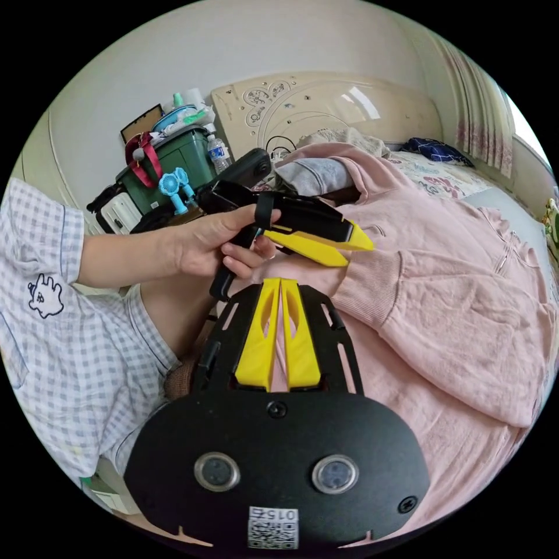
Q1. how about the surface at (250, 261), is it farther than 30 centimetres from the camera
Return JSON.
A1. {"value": false}

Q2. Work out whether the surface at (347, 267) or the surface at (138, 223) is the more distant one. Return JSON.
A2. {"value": "surface at (138, 223)"}

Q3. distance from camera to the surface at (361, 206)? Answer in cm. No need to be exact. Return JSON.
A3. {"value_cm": 33}

